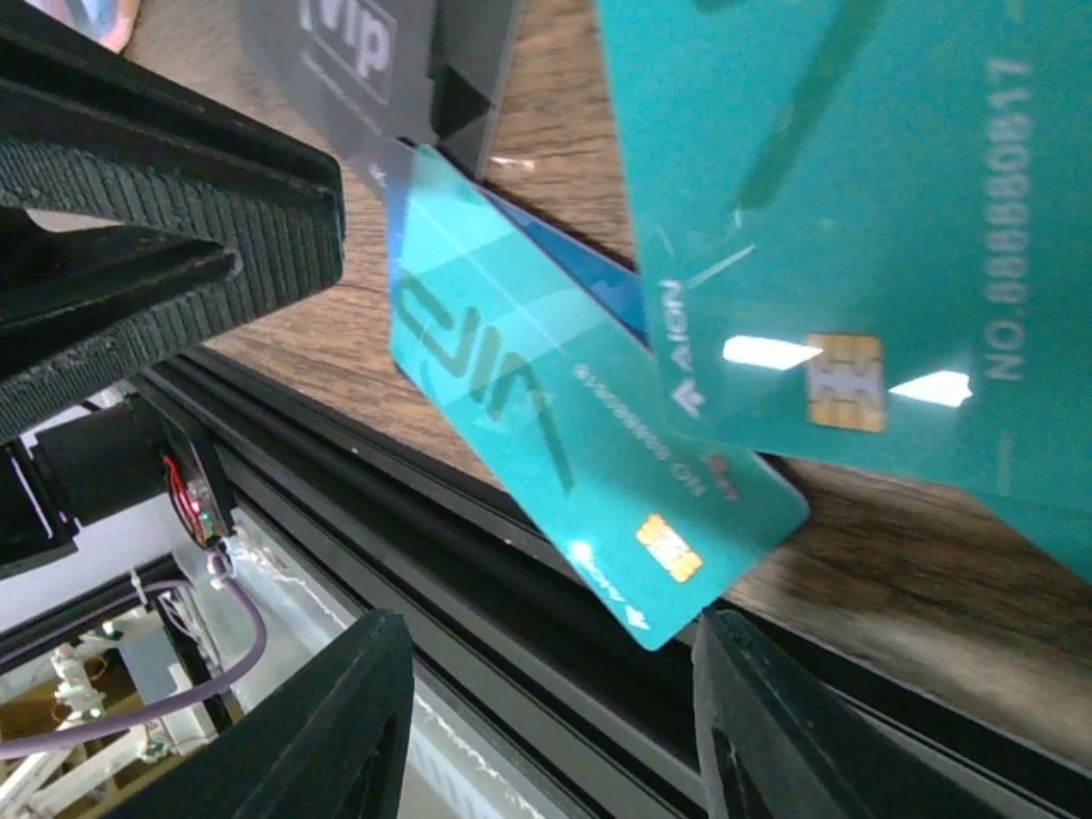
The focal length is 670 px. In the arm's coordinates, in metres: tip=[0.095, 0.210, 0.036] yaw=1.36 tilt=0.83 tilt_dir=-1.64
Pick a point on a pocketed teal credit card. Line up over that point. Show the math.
Pocketed teal credit card: at (533, 371)
Spot straight below the gripper: (667, 563)
Gap right in the picture: about -0.033 m
Gap up in the picture: about 0.024 m
Picture right, in the arm's axes = (cos(yaw), sin(yaw)) = (cos(1.36), sin(1.36)) = (0.209, 0.978)
Picture up, in the arm's axes = (-sin(yaw), cos(yaw)) = (-0.978, 0.209)
Move = gap right * picture right + gap up * picture up = -0.033 * (0.209, 0.978) + 0.024 * (-0.978, 0.209) = (-0.030, -0.027) m
New position = tip + move = (0.095, 0.210) + (-0.030, -0.027) = (0.065, 0.183) m
Distance to move = sqrt((-0.030)^2 + (-0.027)^2) = 0.040 m
Lined up before the move (within 0.02 m)? 0.040 >= 0.02, so no
